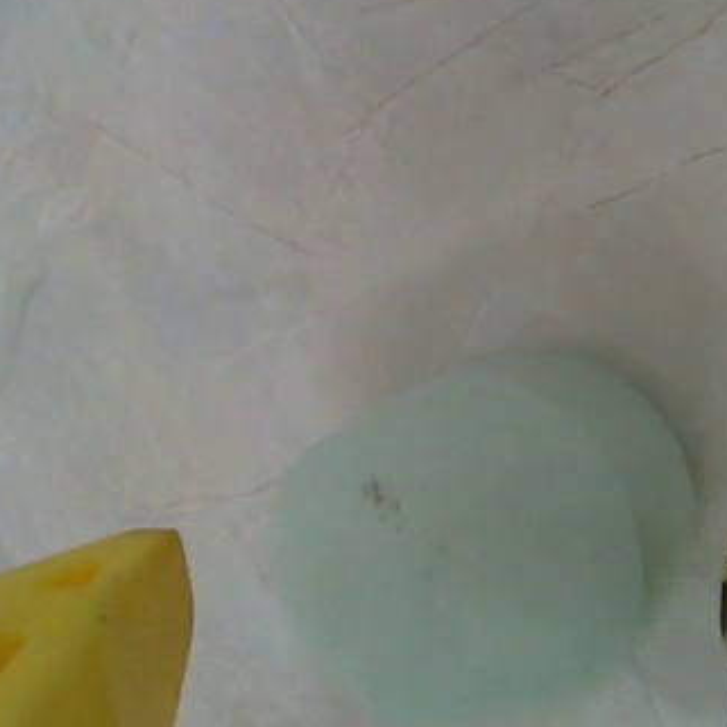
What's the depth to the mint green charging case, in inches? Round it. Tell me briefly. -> The mint green charging case appears at a camera distance of 4 inches.
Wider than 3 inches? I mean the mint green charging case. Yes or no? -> No.
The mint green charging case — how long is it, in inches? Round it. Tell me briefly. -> At full length, the mint green charging case measures close to 2 inches.
